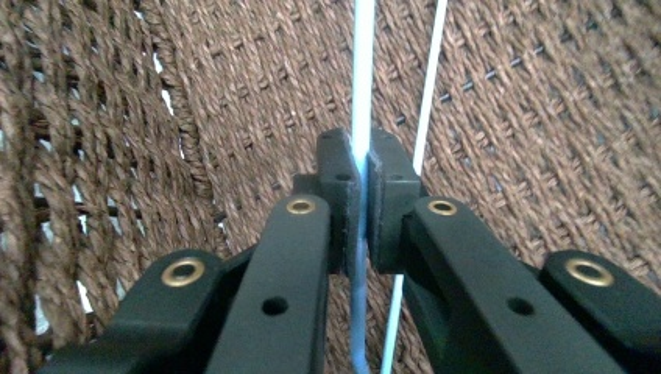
- Between the spot at (282, 321) and the spot at (245, 130), what's closest to the camera? Reply in plain English.
- Should be the spot at (282, 321).
- what is distance of the spot at (605, 237) to the camera
Reply in plain English.
- Roughly 14.3 cm.
- Where along the depth axis is the spot at (476, 170), counting from the camera? Reply in plain English.
- Approximately 15.3 cm.
- Of the spot at (61, 45) and the spot at (194, 25), which sits deeper in the scene? Reply in plain English.
- The spot at (194, 25) is more distant.
- What's the camera's distance to the spot at (381, 284)? Reply in plain English.
- I'd say 15.1 cm.
